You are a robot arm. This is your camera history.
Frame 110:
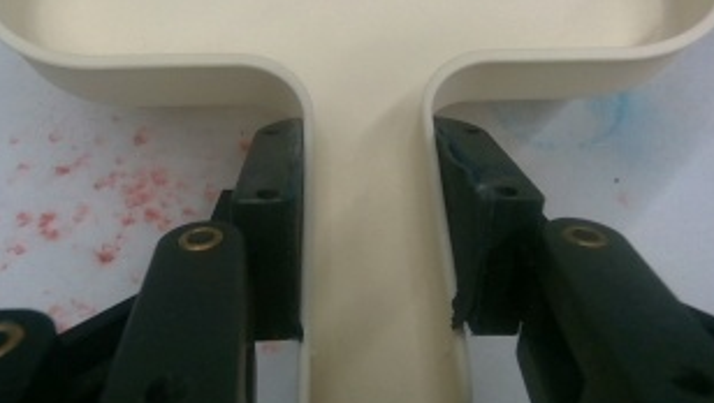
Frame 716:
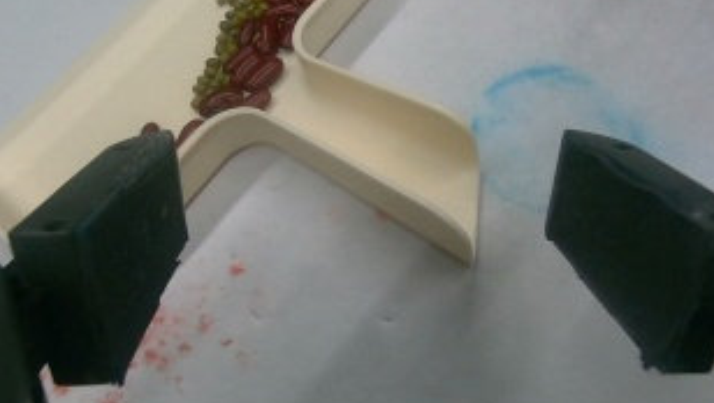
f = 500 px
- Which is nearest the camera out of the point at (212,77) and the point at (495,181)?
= point at (495,181)
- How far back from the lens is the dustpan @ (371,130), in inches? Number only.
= 6.3
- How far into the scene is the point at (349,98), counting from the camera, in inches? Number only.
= 6.3
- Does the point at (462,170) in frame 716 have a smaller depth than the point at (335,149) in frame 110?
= No.
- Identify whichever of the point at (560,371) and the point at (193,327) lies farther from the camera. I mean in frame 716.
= point at (193,327)
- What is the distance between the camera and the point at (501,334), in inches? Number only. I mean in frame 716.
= 4.9
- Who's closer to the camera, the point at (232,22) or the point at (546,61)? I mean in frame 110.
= point at (546,61)
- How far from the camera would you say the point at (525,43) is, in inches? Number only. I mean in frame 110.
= 4.8
